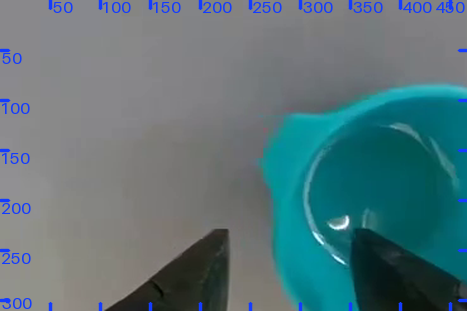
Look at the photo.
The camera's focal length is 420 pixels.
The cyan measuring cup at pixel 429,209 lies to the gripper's right.
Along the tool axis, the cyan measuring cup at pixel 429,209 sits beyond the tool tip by 0.033 meters.
